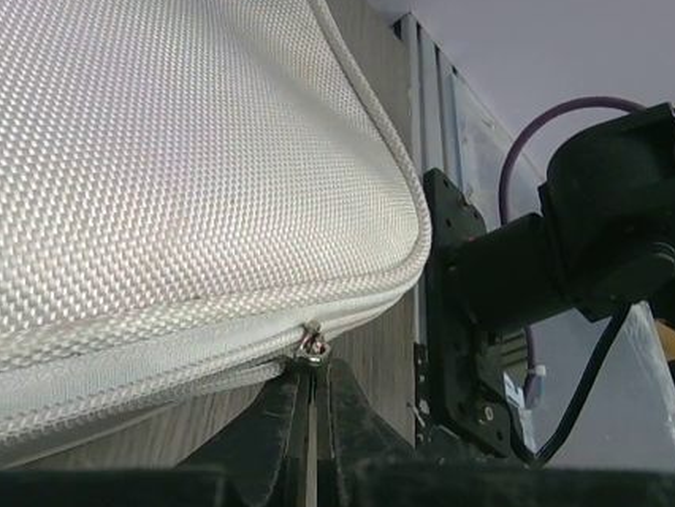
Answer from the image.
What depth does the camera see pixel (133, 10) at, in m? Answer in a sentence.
In camera coordinates, pixel (133, 10) has a depth of 0.140 m.
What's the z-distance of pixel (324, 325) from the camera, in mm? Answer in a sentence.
The z-distance from the camera to pixel (324, 325) is 141 mm.
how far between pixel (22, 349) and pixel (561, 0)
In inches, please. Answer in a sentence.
The 3D distance between pixel (22, 349) and pixel (561, 0) comes to 23.9 in.
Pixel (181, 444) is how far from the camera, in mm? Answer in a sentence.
In this image, the depth of pixel (181, 444) is roughly 195 mm.
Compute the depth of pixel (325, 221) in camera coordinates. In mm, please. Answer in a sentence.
The depth of pixel (325, 221) is 147 mm.
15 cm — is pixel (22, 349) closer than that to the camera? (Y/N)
Y
